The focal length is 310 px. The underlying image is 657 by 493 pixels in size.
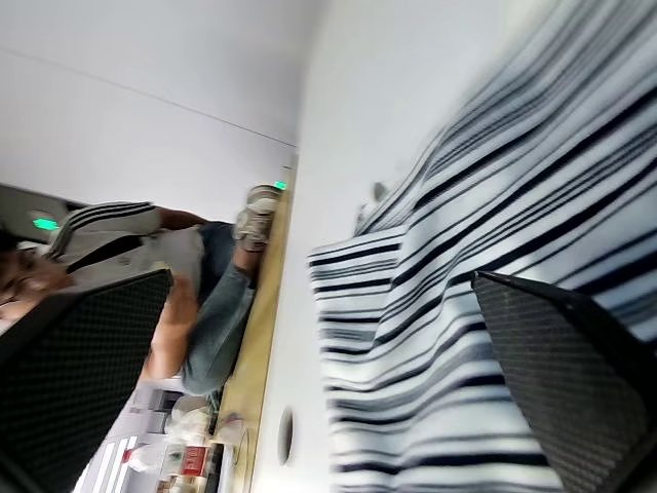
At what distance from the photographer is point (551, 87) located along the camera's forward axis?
0.118 meters

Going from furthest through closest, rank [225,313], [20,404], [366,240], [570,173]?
1. [225,313]
2. [366,240]
3. [570,173]
4. [20,404]

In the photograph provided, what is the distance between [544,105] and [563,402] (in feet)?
0.367

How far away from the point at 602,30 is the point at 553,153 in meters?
0.043

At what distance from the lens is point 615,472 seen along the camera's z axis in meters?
0.050

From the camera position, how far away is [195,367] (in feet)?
2.647

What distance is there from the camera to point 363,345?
7.75 inches

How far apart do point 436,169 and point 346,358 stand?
0.130 metres

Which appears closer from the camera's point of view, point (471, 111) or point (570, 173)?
point (570, 173)

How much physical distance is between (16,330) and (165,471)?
0.824 meters

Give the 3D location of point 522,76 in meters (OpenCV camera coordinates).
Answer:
(0.083, -0.080, 0.133)

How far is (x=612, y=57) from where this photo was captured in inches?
3.88

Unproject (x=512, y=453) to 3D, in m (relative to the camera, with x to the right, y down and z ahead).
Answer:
(0.059, 0.061, 0.100)

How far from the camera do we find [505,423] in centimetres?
10.4

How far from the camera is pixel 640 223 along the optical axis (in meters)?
0.083

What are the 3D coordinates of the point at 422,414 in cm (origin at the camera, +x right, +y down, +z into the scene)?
(4.2, 6.8, 13.9)

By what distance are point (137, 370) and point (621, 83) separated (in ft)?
0.535

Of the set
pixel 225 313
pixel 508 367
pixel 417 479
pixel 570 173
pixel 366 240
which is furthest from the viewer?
pixel 225 313

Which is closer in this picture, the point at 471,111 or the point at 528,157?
the point at 528,157

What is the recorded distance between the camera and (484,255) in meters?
0.130

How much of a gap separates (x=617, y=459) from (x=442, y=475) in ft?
0.286

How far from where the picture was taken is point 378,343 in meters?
0.182
